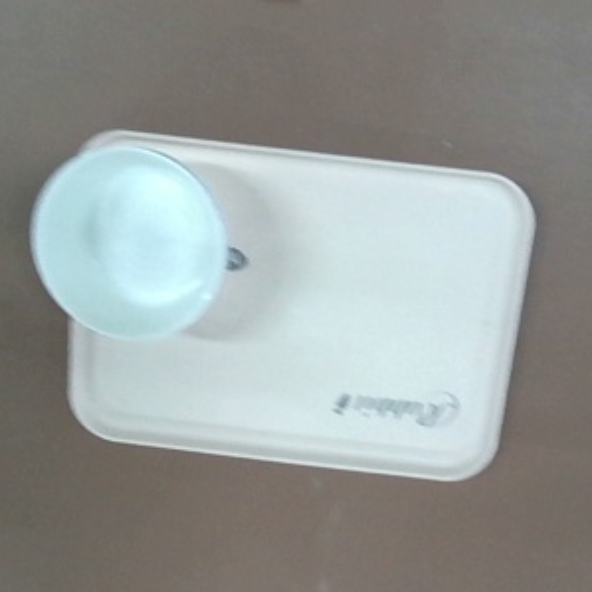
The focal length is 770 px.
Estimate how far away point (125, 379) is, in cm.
55.7
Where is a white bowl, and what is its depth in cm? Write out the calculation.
Position in the image: (129, 244)
Edges: (32, 241), (226, 241)
Apparent size = 226 − 32 = 194 px
Physical size ≈ 12.3 cm
Distance = focal length × physical size ÷ apparent size = 770 × 12.3 ÷ 194 = 48.8 cm
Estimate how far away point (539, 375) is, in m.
0.55
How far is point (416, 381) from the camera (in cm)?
54.8
